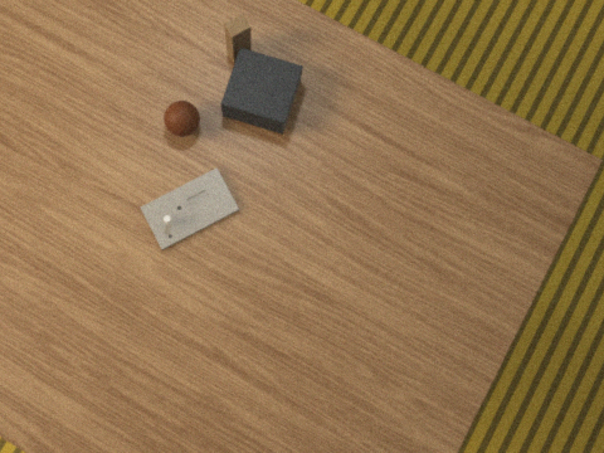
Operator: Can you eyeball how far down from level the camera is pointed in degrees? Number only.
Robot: 79
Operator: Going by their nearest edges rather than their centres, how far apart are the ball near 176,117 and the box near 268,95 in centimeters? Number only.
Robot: 3.6
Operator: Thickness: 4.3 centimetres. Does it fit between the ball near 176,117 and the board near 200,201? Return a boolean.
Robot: True
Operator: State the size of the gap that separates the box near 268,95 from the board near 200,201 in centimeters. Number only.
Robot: 8.7
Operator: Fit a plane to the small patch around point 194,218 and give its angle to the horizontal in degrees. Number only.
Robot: 0
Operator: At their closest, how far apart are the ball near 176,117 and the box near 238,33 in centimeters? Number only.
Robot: 10.6
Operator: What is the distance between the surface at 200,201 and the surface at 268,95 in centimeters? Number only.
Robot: 19.7
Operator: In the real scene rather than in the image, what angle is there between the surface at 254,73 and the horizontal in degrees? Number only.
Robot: 0
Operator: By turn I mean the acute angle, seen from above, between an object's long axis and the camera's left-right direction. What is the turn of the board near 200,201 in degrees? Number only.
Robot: 29
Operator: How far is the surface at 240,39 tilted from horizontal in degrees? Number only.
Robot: 89
